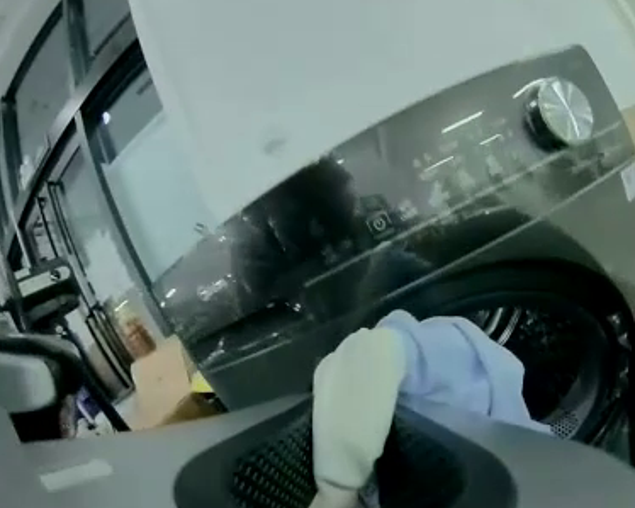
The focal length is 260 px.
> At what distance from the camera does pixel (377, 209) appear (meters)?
0.209m
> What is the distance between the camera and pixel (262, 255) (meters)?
0.245m
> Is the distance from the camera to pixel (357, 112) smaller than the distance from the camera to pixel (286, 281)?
no
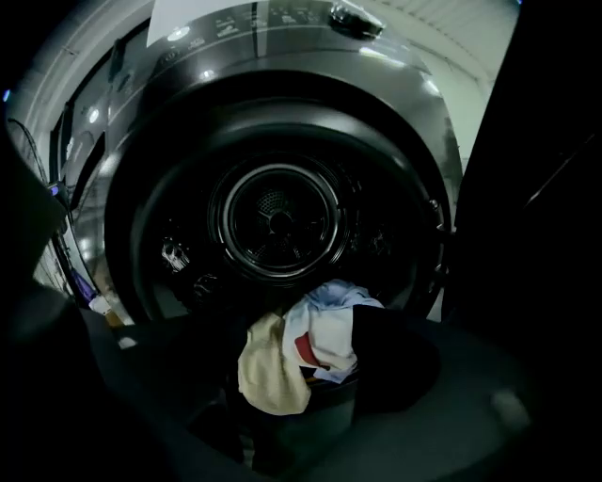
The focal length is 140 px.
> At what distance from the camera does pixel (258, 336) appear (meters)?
0.239m
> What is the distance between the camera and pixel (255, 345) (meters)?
0.222m
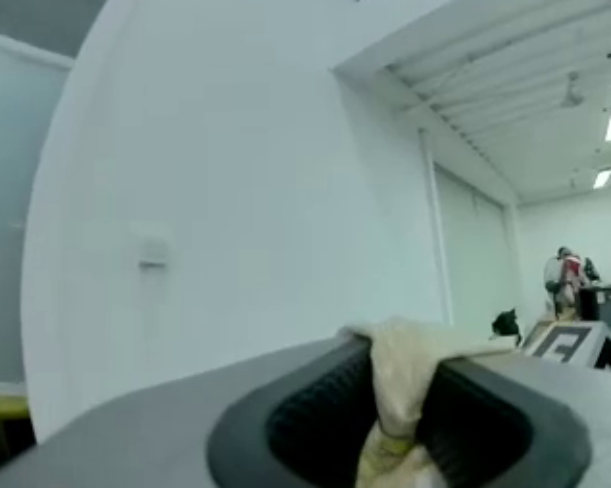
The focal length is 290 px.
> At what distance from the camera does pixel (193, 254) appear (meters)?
0.983m
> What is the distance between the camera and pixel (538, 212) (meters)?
4.231m
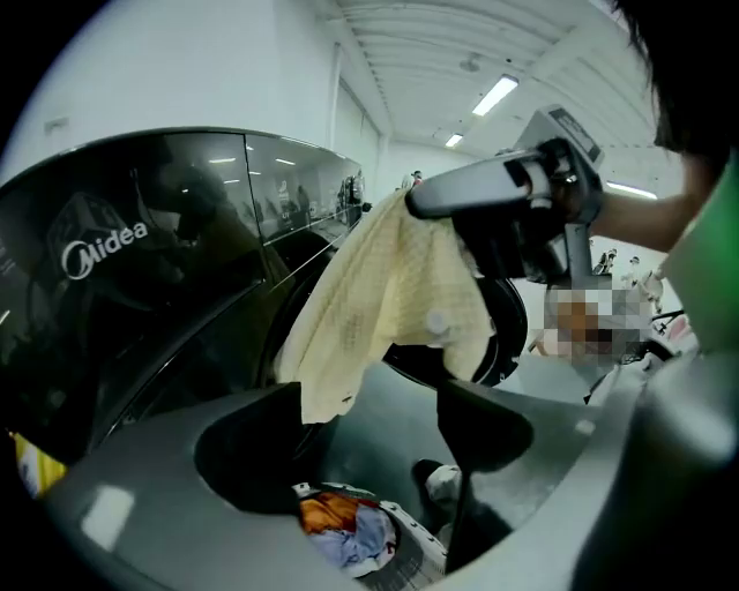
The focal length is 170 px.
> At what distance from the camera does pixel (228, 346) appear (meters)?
0.113m
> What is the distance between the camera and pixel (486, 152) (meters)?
3.485m
